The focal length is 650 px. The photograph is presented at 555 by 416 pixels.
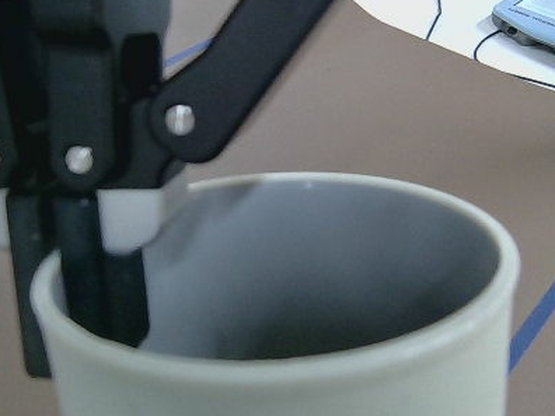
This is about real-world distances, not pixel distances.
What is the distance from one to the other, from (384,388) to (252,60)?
5.4 cm

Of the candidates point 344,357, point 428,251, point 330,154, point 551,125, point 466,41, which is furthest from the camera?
point 466,41

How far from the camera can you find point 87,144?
114 millimetres

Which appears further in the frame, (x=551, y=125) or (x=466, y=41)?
(x=466, y=41)

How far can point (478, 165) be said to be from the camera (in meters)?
0.531

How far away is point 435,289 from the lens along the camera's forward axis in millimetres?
145

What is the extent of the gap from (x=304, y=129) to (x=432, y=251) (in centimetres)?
42.2

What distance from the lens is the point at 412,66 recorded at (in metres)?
0.636

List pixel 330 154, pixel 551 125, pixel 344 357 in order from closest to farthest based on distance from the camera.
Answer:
pixel 344 357 → pixel 330 154 → pixel 551 125

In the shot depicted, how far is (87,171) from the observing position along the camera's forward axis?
0.116 metres

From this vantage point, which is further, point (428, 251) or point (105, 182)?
point (428, 251)

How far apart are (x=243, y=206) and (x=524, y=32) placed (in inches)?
31.64

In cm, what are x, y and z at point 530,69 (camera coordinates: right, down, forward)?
(32.1, -17.7, 82.7)

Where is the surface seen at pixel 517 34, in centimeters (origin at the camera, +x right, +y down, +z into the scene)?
(32.1, -23.2, 86.5)

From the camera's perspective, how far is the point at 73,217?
4.80 inches

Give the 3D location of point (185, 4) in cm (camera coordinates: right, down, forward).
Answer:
(-10.3, -22.8, 71.3)

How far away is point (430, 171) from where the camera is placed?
1.721 feet

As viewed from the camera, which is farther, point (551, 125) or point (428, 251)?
point (551, 125)

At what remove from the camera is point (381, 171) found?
0.523 metres

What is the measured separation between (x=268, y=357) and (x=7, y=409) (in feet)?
0.848

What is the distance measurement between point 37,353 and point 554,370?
349 mm

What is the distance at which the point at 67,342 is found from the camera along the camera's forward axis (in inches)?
4.11

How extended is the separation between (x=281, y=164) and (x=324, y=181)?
372mm
